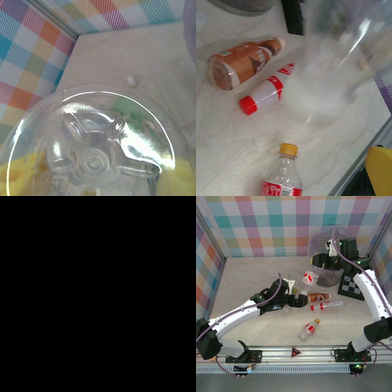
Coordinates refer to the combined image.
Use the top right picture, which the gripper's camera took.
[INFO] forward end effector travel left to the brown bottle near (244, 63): 0.175 metres
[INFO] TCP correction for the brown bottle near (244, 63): left 0.050 metres, then up 0.000 metres
